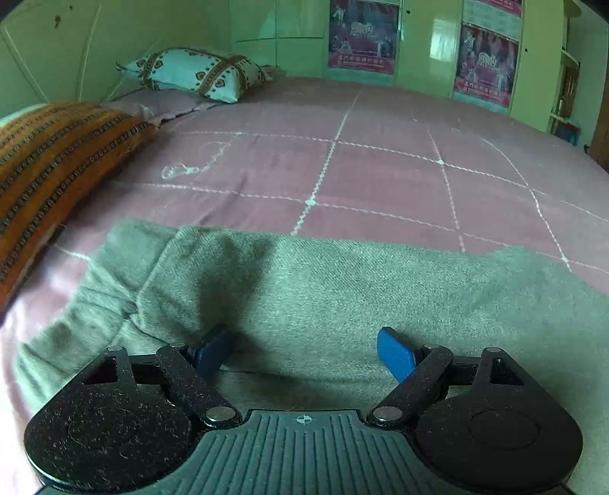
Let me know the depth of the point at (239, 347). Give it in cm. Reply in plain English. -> It's about 13.8 cm away.
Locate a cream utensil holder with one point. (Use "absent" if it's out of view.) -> absent
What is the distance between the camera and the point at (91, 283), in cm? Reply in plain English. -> Looks like 12.7 cm.
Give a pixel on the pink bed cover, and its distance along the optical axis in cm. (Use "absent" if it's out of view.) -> (381, 171), 31.9 cm
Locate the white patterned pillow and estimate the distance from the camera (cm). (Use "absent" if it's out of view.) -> (194, 72), 54.5 cm
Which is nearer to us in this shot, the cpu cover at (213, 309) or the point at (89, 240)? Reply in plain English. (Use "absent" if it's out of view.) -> absent
